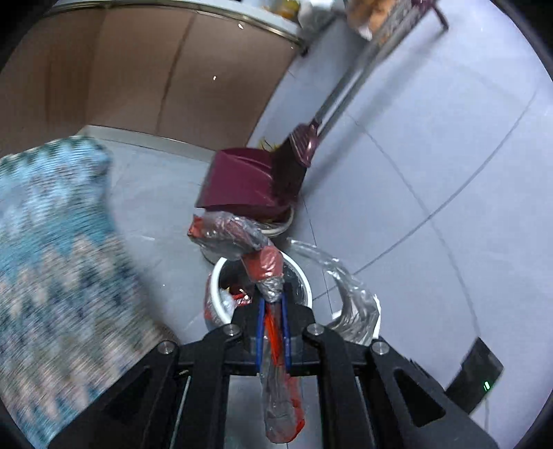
Question: Can you see whether point 281,294 or point 200,76 is farther from the camera? Use a full sentence.
Answer: Of point 281,294 and point 200,76, the one with the larger depth is point 200,76.

Question: depth check: the maroon dustpan at 249,183 vs point 223,301, which is farther
Use a full sentence.
Answer: Comparing how far the maroon dustpan at 249,183 and point 223,301 are from the camera, the farther is the maroon dustpan at 249,183.

Question: In terms of distance from the camera, does point 381,249 exceed the white-rimmed trash bin at 301,276? Write 1 for yes and 0 for no.
Answer: 0

